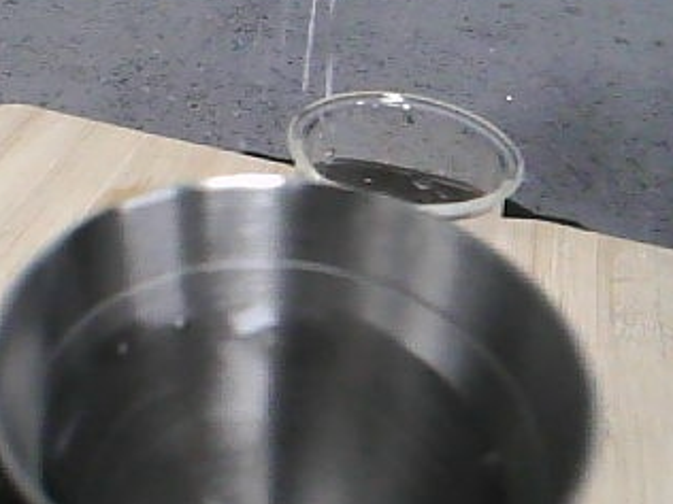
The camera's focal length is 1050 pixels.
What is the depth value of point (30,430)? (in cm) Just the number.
9.6

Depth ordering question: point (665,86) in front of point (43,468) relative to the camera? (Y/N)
N

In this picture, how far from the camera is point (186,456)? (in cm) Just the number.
11.6

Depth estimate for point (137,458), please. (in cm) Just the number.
11.4

